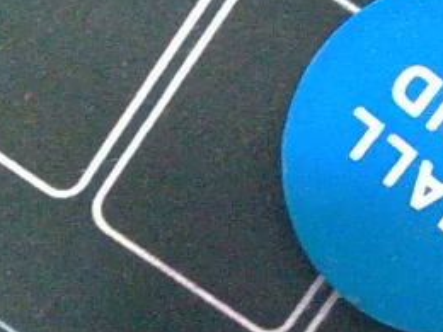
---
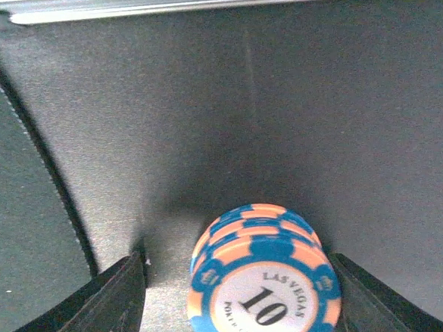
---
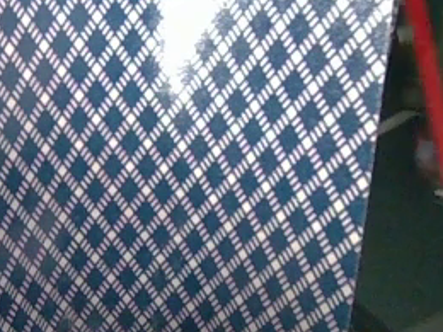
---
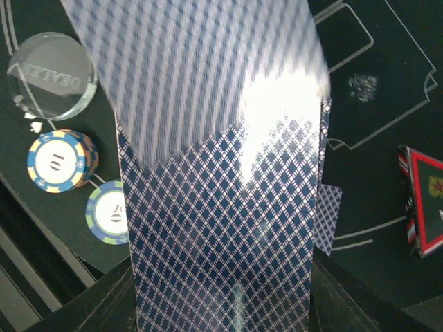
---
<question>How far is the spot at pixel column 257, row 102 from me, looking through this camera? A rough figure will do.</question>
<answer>About 74 mm.</answer>
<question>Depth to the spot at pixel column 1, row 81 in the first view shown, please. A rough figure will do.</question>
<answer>About 97 mm.</answer>
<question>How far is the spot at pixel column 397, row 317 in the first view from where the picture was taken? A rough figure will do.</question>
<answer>About 89 mm.</answer>
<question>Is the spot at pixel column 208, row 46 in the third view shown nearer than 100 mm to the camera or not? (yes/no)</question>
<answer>Yes.</answer>
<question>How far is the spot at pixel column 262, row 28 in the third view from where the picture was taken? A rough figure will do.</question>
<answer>About 69 mm.</answer>
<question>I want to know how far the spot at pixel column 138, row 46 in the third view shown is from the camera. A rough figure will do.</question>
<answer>About 67 mm.</answer>
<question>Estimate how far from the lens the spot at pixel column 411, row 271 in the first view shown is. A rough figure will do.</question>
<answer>About 89 mm.</answer>
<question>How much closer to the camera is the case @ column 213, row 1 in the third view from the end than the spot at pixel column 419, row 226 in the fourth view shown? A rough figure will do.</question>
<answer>86 mm.</answer>
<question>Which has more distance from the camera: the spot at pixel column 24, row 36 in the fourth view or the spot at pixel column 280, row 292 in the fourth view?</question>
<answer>The spot at pixel column 24, row 36 in the fourth view.</answer>
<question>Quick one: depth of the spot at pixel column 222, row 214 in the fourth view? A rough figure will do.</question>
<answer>About 74 mm.</answer>
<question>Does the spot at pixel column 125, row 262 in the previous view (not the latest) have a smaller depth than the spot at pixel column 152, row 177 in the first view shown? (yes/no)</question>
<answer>Yes.</answer>
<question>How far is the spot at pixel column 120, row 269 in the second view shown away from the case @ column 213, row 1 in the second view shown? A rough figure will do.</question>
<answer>About 74 mm.</answer>
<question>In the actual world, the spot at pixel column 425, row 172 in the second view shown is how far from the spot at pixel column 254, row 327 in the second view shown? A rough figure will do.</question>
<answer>About 67 mm.</answer>
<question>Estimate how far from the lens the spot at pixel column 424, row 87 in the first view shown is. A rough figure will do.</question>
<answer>About 89 mm.</answer>
